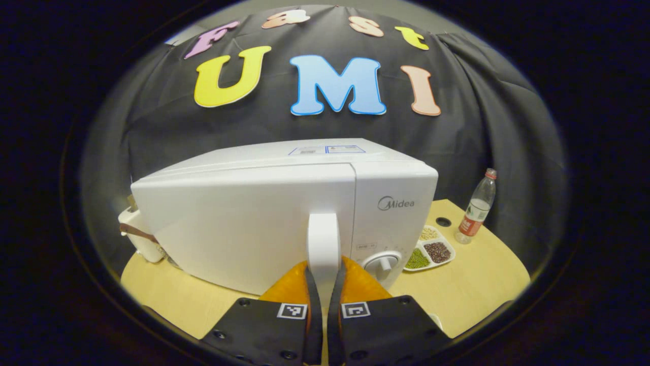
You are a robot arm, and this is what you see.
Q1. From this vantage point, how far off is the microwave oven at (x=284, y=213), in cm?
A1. I'd estimate 12.8 cm.

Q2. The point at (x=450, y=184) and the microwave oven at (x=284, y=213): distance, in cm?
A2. Estimated: 81.0 cm.

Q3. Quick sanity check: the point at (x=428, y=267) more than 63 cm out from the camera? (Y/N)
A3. N

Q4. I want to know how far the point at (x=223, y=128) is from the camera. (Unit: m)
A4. I'd estimate 0.475 m.

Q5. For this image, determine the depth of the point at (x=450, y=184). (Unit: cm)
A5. Approximately 62.3 cm.

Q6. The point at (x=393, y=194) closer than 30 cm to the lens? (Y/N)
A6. Y

